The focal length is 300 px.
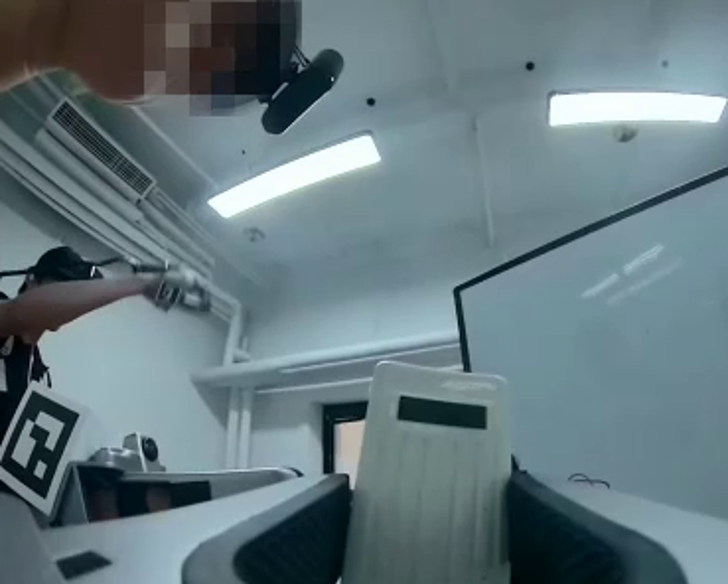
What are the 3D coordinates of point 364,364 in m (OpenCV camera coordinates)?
(-0.008, 0.549, 2.256)

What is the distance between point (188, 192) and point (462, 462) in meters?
2.972

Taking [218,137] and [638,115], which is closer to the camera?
[638,115]

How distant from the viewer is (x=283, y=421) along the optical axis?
8.624 feet

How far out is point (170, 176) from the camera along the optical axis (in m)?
2.330

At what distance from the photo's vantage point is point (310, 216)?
8.801 feet

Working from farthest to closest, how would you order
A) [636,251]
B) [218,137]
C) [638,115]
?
[218,137] → [638,115] → [636,251]

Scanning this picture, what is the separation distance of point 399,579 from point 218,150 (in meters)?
2.653

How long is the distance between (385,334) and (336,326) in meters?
0.488

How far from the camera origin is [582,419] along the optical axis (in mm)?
432

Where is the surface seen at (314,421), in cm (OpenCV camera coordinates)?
(-48.2, 116.8, 261.0)

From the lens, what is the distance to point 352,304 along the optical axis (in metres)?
2.772

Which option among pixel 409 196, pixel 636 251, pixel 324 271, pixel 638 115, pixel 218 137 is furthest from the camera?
pixel 324 271

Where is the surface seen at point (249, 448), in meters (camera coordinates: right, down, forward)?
(-1.125, 1.428, 2.568)

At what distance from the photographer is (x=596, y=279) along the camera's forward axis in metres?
0.499

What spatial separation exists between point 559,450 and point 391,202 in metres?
2.334

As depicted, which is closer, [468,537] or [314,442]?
[468,537]

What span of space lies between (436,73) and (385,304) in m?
1.799

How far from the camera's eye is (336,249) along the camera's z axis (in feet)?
9.963

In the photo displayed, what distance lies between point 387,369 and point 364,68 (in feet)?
6.960

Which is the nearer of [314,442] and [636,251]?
[636,251]

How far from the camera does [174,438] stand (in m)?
2.289

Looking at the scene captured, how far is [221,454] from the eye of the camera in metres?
2.637
